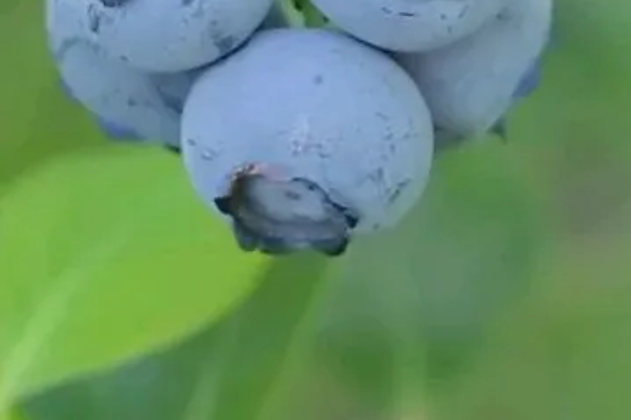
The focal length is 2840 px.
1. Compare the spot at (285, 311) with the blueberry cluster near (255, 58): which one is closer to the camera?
The blueberry cluster near (255, 58) is the nearer one.
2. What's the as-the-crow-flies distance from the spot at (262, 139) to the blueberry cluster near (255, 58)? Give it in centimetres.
About 0.6 cm, straight-line.
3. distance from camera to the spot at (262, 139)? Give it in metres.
It's roughly 0.177 m from the lens.
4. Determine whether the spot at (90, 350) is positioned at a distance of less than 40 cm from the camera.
yes
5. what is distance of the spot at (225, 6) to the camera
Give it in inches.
The camera is 7.0 in from the spot at (225, 6).
